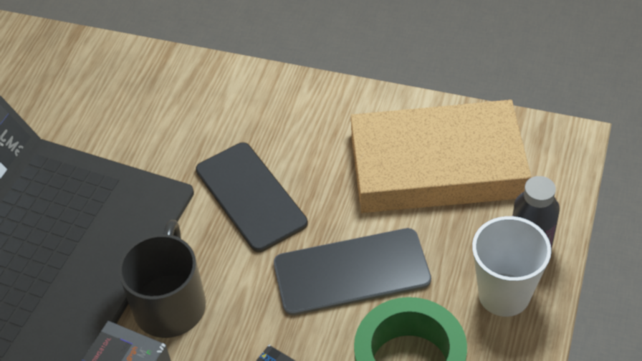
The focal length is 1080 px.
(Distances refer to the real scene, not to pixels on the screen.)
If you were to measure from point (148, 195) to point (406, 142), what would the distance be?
11.67 inches

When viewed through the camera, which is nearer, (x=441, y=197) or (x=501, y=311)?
(x=501, y=311)

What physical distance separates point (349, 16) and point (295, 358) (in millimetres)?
1681

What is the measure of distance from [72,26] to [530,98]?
132.8cm

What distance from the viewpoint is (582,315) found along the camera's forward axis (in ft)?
6.911

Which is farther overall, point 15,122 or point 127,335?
point 15,122

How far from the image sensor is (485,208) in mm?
1194

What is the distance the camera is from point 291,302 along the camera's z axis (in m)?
1.121

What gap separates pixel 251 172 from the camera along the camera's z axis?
1232 mm

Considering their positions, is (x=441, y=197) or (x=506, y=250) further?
(x=441, y=197)

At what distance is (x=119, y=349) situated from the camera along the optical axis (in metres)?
1.016

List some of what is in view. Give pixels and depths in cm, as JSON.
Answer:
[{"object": "box", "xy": [438, 156], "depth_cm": 119.5}, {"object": "mug", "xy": [160, 276], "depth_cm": 115.3}, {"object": "phone", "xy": [351, 271], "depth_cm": 114.1}]

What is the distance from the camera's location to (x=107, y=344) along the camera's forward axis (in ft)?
3.349

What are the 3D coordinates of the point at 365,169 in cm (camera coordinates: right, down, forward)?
(4.9, -1.2, 118.8)

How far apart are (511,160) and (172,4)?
169.5cm

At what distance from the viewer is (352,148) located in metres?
1.257

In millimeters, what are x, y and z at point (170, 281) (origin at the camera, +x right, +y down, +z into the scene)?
(-161, 108, 1150)

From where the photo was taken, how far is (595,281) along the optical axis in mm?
2154
